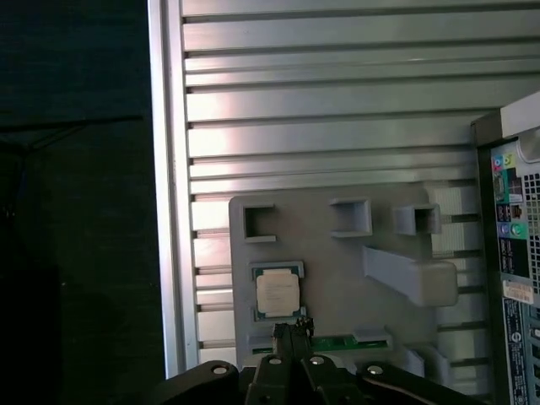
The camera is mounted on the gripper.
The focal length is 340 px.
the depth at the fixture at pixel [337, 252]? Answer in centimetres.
35.9 cm
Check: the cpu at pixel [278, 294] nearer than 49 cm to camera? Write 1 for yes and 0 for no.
1
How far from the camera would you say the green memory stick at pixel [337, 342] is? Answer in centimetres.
34.2 cm
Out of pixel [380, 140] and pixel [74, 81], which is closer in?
pixel [380, 140]
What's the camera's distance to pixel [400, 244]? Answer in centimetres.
36.2 cm
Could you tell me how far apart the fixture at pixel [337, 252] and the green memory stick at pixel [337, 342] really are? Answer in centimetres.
9.2 cm
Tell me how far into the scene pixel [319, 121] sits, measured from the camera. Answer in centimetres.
36.9 cm
